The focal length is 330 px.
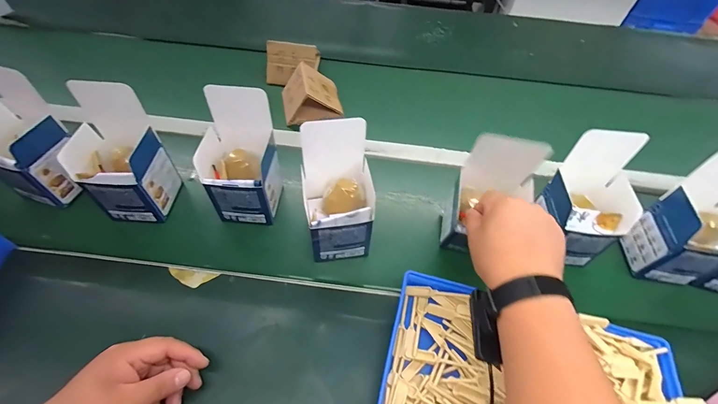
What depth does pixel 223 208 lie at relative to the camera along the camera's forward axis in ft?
1.600

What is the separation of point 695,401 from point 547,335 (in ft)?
0.837

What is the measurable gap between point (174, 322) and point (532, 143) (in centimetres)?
48.8

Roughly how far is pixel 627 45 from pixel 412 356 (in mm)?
985

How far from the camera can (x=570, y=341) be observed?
0.832 feet

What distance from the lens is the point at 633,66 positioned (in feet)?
2.781

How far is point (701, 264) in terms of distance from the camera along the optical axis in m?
0.452

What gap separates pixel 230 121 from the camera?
447 millimetres

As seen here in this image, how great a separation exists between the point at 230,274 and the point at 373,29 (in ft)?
2.780

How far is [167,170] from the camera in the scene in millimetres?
504

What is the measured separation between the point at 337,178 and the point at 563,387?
0.329 meters

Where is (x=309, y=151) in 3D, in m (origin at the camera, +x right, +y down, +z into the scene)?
(-0.062, -0.064, 0.421)

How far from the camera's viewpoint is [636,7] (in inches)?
73.10

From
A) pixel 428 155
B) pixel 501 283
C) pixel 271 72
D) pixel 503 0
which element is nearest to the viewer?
pixel 501 283

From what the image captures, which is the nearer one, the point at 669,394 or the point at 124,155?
the point at 669,394

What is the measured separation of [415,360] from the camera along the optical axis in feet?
1.287

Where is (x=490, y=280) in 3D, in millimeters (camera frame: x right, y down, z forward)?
(124, 74, 315)

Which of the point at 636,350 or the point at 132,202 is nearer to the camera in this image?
the point at 636,350

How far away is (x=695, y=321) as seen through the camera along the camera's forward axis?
474mm

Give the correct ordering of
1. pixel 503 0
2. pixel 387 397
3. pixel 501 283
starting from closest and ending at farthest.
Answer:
pixel 501 283 → pixel 387 397 → pixel 503 0

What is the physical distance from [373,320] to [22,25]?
0.970m

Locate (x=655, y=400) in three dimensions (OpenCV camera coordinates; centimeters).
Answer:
(31.3, 21.0, 35.3)

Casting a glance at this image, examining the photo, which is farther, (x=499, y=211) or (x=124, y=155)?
(x=124, y=155)
